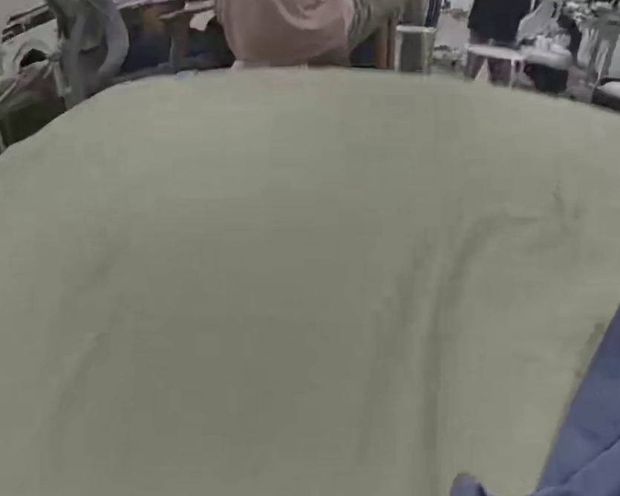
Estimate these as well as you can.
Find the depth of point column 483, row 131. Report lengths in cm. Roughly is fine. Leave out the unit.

53

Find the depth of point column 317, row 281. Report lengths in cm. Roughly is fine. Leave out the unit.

27

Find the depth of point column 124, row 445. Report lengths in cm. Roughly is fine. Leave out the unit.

18

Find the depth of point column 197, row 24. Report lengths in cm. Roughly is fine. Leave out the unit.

145

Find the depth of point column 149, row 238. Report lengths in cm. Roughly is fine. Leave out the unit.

34

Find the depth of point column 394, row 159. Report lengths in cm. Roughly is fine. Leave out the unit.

43

